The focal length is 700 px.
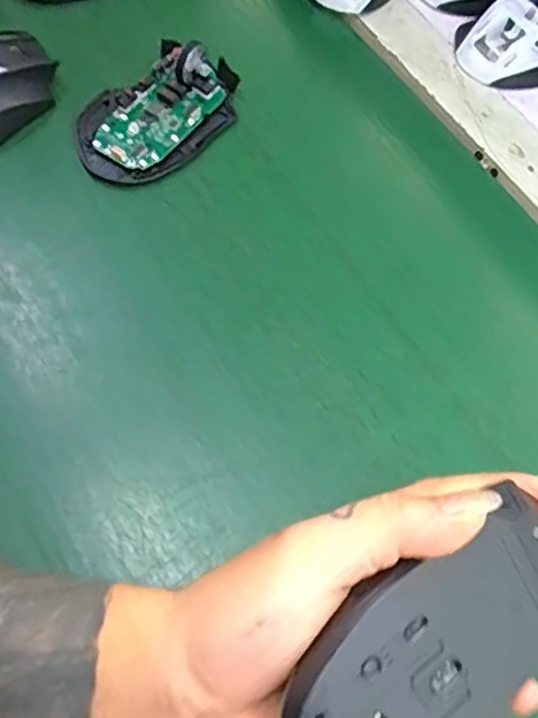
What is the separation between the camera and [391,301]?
39.8 centimetres

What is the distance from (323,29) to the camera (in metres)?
0.494

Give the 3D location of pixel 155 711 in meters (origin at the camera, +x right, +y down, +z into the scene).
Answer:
(-0.035, 0.110, 0.226)

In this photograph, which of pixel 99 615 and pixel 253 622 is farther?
pixel 99 615

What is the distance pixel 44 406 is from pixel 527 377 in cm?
26.0

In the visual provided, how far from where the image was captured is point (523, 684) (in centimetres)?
23.4

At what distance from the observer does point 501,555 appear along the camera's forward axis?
223 millimetres

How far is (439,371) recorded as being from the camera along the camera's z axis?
0.384 metres

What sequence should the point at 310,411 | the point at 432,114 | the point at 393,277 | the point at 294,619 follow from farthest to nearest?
the point at 432,114, the point at 393,277, the point at 310,411, the point at 294,619

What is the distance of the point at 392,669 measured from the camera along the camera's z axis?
0.705ft

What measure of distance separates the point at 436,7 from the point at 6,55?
0.311 metres

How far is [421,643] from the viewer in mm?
218

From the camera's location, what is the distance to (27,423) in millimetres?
354

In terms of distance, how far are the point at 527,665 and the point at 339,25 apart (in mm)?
436

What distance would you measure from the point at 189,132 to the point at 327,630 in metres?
0.321

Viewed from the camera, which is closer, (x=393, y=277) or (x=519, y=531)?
(x=519, y=531)

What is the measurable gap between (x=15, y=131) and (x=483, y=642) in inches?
14.79

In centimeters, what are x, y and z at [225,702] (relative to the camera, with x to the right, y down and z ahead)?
(-1.3, 10.5, 22.1)

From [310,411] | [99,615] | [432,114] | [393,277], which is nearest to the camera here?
[99,615]

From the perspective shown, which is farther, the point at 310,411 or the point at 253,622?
the point at 310,411

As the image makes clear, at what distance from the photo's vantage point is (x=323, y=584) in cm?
20.9

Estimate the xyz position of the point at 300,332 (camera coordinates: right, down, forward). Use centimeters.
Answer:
(1.8, -1.5, 38.2)

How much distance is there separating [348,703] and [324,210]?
0.932 ft
